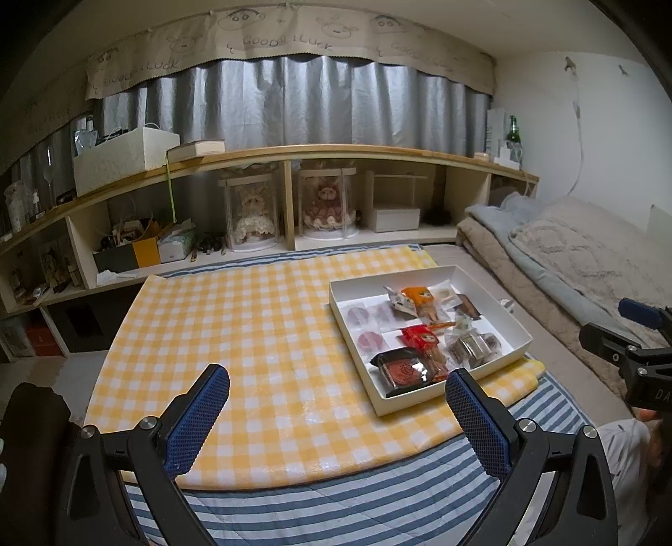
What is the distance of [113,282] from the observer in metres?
0.577

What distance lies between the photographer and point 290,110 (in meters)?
0.754

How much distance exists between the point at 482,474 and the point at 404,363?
0.201 meters

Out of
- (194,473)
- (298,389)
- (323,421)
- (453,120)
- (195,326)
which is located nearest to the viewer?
(194,473)

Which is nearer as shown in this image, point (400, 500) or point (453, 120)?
point (400, 500)

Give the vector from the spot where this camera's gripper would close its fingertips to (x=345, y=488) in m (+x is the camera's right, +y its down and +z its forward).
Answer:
(0.011, 0.186, 0.106)

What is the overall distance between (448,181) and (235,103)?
0.884 meters

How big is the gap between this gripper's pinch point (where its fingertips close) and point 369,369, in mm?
273

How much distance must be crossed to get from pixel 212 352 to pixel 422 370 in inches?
13.12

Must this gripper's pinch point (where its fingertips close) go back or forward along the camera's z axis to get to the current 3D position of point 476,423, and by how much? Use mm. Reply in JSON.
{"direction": "back", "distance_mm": 56}

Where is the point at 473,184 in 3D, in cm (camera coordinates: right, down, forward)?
(51.5, -40.5, 83.0)

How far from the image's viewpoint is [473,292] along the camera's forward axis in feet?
1.731

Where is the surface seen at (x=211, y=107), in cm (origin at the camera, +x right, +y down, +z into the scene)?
(-42.5, -63.0, 65.8)

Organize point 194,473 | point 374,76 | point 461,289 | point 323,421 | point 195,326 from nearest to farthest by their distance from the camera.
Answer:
point 194,473
point 323,421
point 195,326
point 461,289
point 374,76

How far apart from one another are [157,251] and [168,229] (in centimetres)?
11.0

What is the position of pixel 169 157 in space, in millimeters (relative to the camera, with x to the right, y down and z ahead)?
(-408, -330, 487)

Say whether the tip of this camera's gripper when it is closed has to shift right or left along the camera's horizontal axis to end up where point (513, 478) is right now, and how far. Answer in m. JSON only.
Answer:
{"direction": "right", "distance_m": 0.045}

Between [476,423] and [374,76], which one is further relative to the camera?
[374,76]

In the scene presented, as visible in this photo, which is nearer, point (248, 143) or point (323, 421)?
point (323, 421)

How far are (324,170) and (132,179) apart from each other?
52.3 centimetres

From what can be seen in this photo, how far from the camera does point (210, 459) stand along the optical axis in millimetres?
241

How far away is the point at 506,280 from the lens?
60.7cm

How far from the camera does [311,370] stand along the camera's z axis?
390mm

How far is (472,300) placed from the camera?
53.0 cm

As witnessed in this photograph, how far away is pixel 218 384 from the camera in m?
0.094

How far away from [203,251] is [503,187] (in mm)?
1164

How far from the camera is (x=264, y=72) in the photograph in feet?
2.145
